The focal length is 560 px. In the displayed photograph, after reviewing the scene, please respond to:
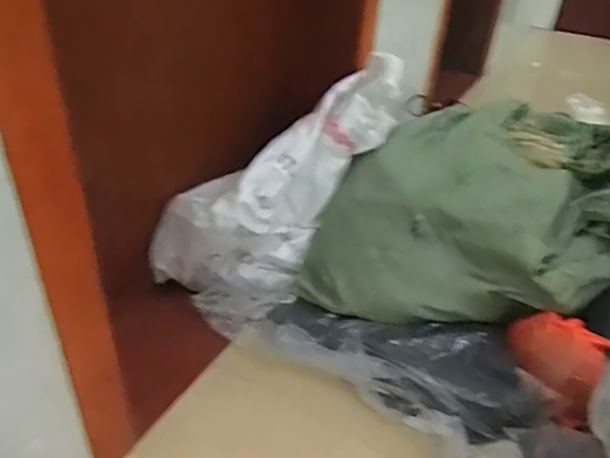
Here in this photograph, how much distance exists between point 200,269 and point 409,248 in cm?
44.1

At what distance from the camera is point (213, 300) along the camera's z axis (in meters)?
1.211

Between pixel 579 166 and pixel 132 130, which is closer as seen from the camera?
pixel 132 130

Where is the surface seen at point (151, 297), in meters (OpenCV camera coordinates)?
(-0.362, 0.161, 1.301)

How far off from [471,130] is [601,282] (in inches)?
17.40

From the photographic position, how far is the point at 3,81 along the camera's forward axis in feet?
1.965

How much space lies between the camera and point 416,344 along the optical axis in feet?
3.531

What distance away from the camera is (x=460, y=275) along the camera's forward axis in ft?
3.511

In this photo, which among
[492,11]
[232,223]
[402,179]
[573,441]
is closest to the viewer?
[573,441]

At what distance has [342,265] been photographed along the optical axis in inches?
44.79

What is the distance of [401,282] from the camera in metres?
1.092

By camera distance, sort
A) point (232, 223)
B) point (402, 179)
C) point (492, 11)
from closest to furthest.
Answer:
point (232, 223) < point (402, 179) < point (492, 11)

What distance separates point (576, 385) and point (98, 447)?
2.672 feet

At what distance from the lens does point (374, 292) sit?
1098mm

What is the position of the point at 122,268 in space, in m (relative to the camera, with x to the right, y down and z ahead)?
(-0.401, 0.086, 1.212)

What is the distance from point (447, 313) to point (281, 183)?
0.416 metres

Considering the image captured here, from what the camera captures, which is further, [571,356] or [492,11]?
[492,11]

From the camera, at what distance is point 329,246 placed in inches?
46.21

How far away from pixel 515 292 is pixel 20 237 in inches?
32.77

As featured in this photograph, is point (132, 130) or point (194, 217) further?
point (194, 217)

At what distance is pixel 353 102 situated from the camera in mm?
1181

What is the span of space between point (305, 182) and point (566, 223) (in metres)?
0.526

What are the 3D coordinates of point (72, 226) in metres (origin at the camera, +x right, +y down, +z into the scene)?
(-0.280, -0.003, 0.662)
